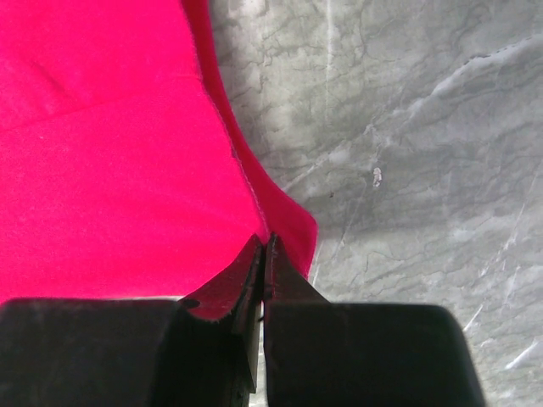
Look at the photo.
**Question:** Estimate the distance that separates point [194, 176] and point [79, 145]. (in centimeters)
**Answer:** Straight line: 5.2 centimeters.

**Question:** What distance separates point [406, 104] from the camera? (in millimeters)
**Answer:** 132 millimeters, roughly.

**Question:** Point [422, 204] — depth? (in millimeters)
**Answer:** It's roughly 152 millimeters from the lens.

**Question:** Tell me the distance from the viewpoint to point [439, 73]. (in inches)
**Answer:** Approximately 5.0 inches.

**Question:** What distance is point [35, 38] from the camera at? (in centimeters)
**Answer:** 12.4 centimeters.

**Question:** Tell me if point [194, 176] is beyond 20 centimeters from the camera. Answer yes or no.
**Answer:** No

